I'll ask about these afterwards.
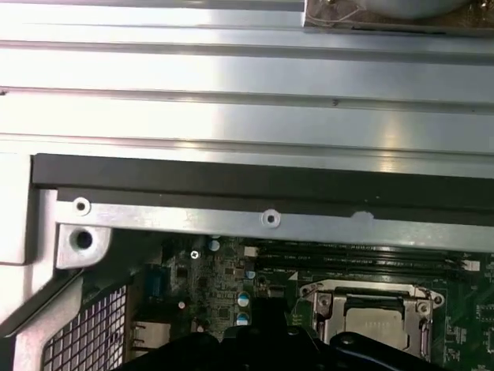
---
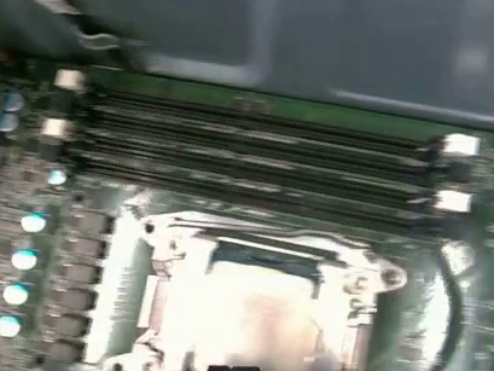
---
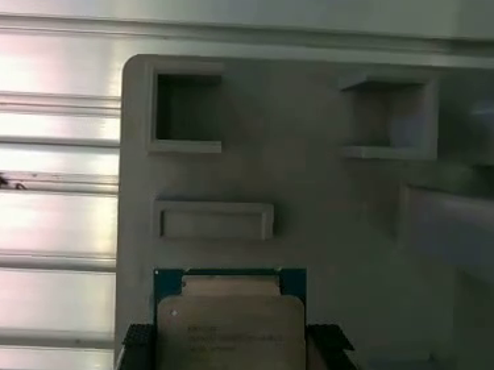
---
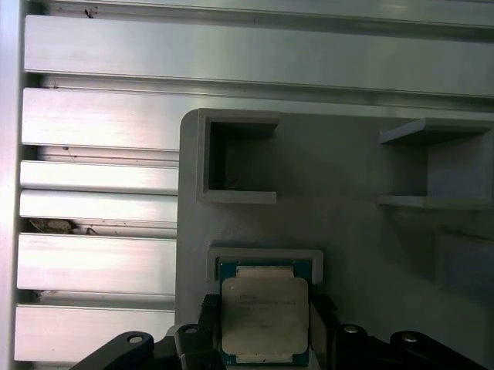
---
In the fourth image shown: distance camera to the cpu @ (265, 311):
0.148 metres.
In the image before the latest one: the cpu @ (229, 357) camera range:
0.154 metres.
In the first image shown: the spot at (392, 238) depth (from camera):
0.079 metres.
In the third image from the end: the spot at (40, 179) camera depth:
0.194 metres.
